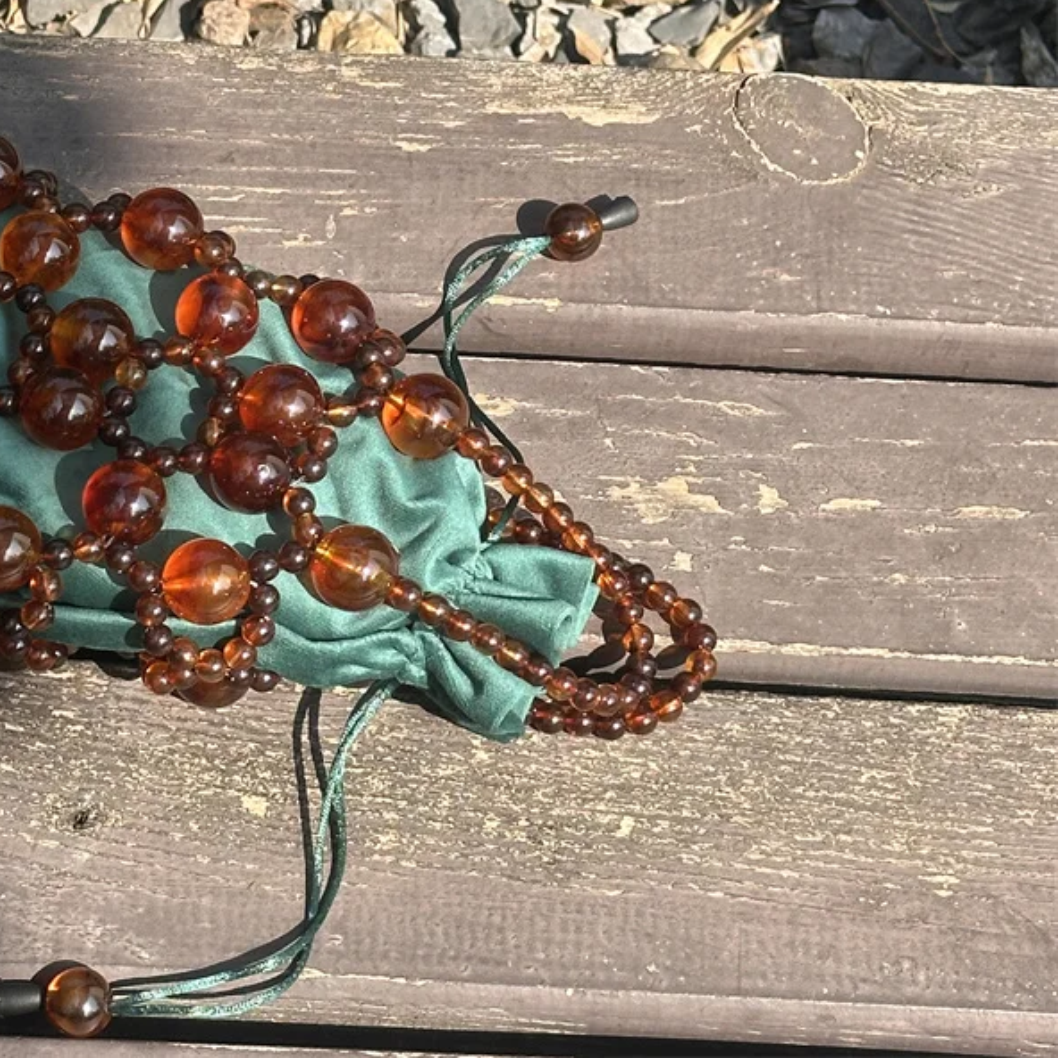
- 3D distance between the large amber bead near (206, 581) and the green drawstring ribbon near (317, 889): 3.0 inches
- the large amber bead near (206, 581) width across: 0.8 inches
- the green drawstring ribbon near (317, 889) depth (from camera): 21.3 inches
